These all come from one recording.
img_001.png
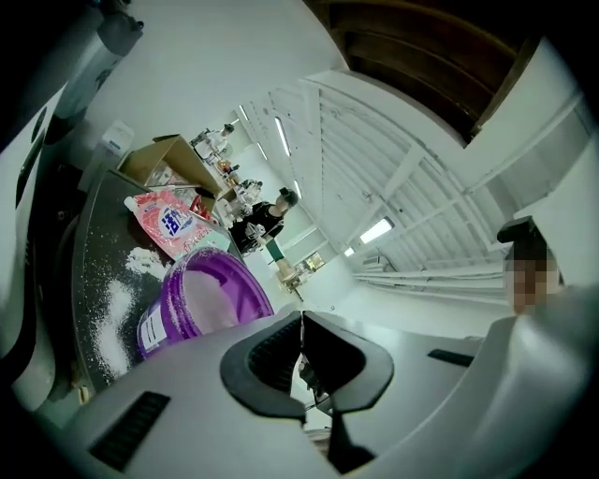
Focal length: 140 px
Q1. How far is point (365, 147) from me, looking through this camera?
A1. 1.96 meters

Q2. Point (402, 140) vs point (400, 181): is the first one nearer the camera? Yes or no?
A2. Yes

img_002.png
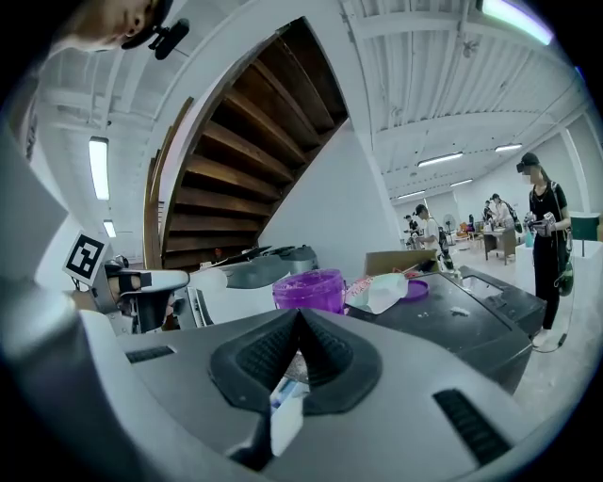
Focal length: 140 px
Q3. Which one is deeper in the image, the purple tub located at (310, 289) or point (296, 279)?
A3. Point (296, 279)

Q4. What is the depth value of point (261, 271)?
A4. 0.62 meters

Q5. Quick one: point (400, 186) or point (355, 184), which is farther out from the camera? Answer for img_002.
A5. Point (400, 186)

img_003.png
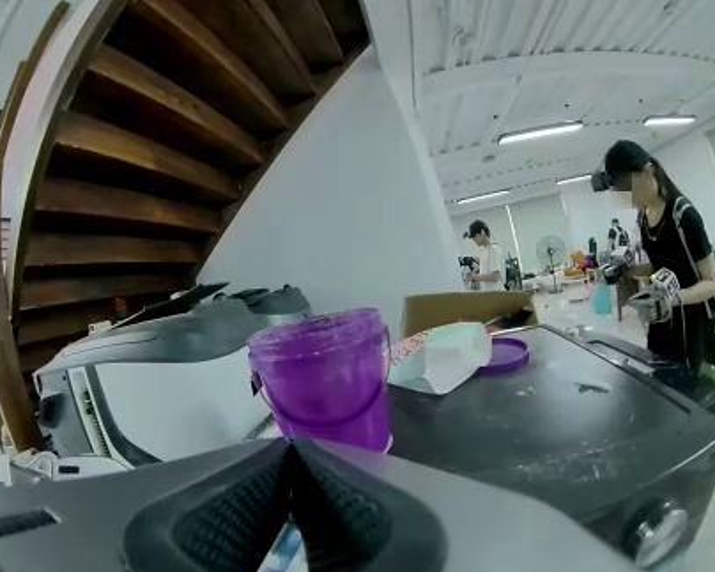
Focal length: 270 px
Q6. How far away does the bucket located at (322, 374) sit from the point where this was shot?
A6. 0.25 meters

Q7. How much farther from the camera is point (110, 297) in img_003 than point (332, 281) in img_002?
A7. 0.91 meters

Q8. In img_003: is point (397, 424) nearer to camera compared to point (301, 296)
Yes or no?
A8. Yes

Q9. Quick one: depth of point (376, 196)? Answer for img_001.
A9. 2.44 meters

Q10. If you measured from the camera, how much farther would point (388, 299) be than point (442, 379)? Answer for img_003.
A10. 1.23 meters

